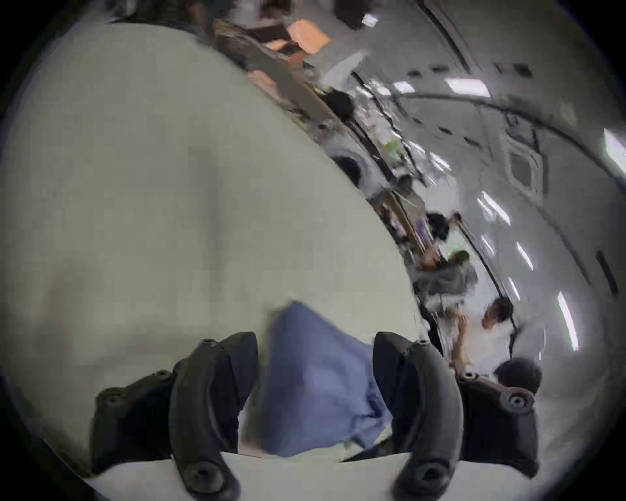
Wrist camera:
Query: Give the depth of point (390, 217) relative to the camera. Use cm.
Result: Roughly 168.0 cm.
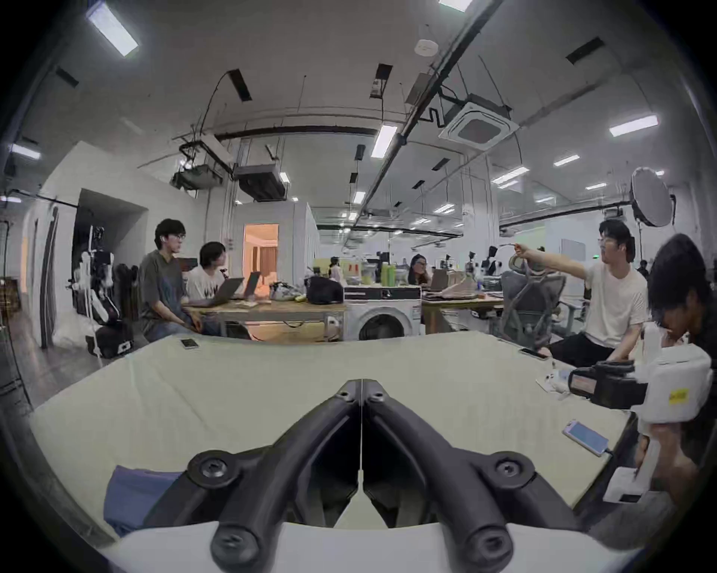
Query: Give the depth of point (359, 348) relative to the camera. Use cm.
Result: Roughly 107.5 cm.
